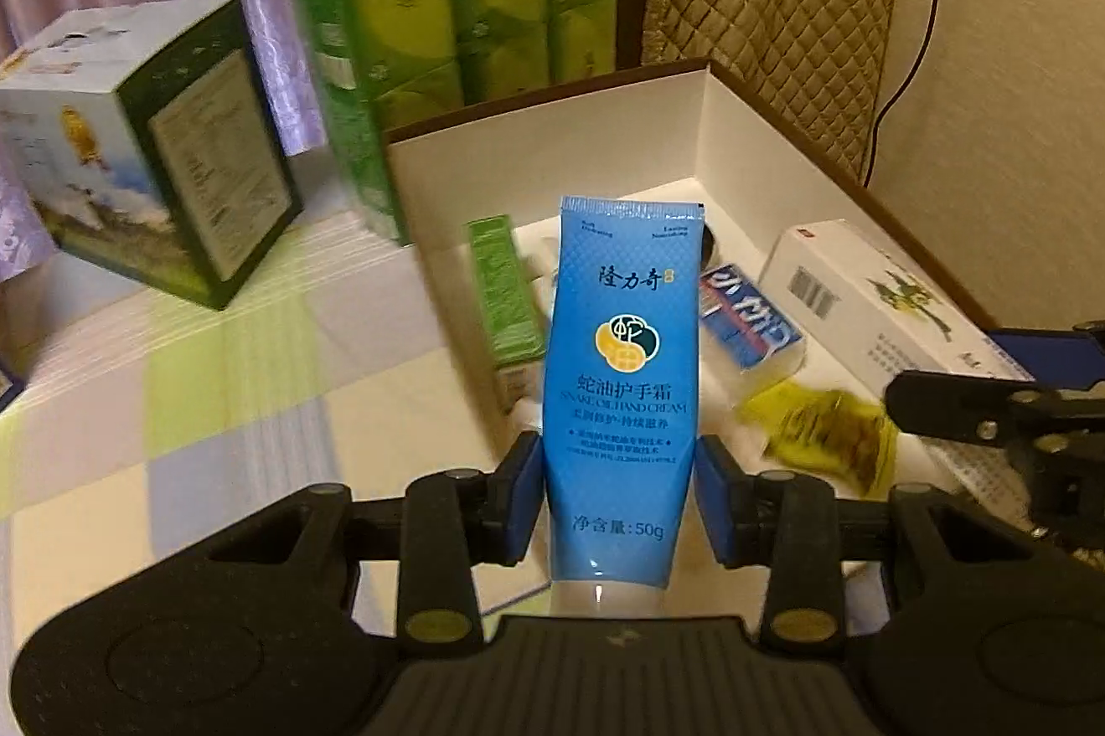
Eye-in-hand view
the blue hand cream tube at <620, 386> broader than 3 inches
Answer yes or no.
no
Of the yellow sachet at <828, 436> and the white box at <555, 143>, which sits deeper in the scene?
The white box is the more distant one.
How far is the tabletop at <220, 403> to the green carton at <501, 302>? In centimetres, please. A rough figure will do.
Approximately 22 centimetres.
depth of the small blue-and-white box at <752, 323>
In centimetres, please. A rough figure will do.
Approximately 39 centimetres.
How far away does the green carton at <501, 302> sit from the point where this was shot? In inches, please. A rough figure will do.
About 14 inches from the camera.
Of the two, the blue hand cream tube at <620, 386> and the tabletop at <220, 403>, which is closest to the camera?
Should be the blue hand cream tube.
